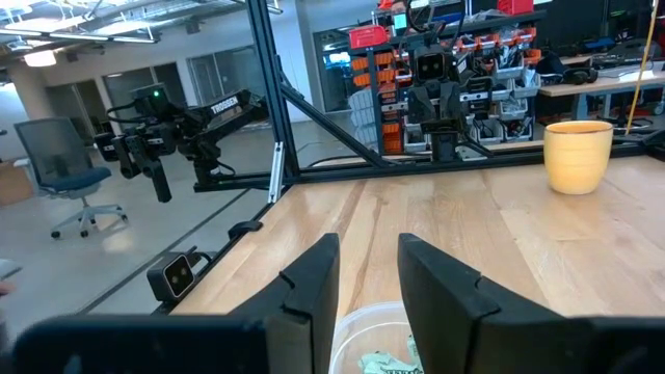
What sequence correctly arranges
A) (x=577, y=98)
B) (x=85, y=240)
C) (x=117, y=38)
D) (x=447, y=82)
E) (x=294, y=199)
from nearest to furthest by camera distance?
(x=447, y=82)
(x=294, y=199)
(x=577, y=98)
(x=85, y=240)
(x=117, y=38)

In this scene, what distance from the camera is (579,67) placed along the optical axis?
2.223 metres

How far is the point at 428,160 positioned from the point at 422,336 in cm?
72.8

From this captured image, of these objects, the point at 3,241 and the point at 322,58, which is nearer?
the point at 3,241

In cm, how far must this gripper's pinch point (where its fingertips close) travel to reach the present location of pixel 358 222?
45.8

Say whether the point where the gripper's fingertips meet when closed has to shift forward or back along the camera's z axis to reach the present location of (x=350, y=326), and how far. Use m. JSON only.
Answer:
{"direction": "forward", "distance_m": 0.168}

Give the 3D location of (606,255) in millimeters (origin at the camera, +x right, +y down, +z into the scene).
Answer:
(308, 74, 377)

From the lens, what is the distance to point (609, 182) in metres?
0.552

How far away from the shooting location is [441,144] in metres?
0.727

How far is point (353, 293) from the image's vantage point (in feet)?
1.298

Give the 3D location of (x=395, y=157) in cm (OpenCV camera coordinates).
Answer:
(15.5, -8.2, 86.5)

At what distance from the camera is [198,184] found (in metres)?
0.884

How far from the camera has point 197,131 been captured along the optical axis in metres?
0.836

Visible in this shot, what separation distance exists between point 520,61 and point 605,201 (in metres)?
1.902

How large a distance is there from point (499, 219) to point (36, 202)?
627.6cm

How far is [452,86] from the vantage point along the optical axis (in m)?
0.537

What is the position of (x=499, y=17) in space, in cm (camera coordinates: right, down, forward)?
(100.7, -105.7, 204.3)

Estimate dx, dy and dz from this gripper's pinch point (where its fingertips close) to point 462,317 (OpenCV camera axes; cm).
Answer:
(1.4, 0.6, -4.6)

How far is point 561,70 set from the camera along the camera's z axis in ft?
7.052

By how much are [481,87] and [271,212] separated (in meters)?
0.446

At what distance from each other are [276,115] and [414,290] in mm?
726

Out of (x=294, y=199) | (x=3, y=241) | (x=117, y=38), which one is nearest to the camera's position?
(x=294, y=199)

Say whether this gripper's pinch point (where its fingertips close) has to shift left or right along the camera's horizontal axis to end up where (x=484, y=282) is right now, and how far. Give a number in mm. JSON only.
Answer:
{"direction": "right", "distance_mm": 22}

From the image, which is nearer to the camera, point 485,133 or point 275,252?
point 275,252

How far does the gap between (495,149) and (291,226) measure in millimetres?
499

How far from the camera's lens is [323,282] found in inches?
2.82

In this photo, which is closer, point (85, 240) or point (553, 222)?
point (553, 222)
